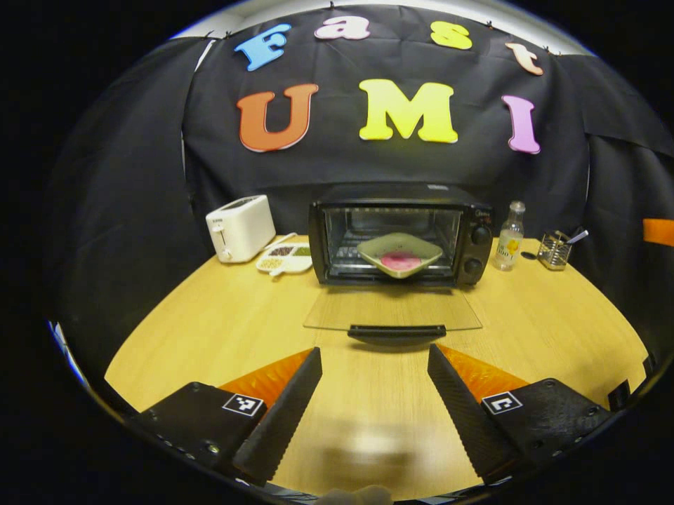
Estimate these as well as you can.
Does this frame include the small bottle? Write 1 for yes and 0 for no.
1

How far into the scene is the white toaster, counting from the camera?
About 561 millimeters.

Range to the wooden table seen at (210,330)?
About 362 millimeters.

